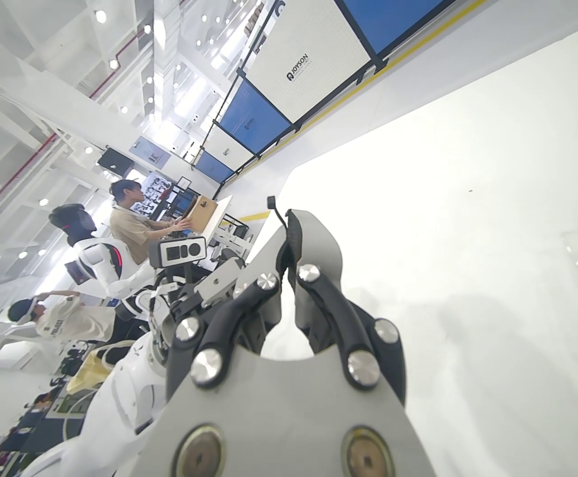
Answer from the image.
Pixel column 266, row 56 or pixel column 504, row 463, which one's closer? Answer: pixel column 504, row 463
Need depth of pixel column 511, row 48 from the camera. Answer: 1.03 meters
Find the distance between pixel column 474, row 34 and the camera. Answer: 1.26 meters
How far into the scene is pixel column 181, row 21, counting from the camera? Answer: 3.70 meters
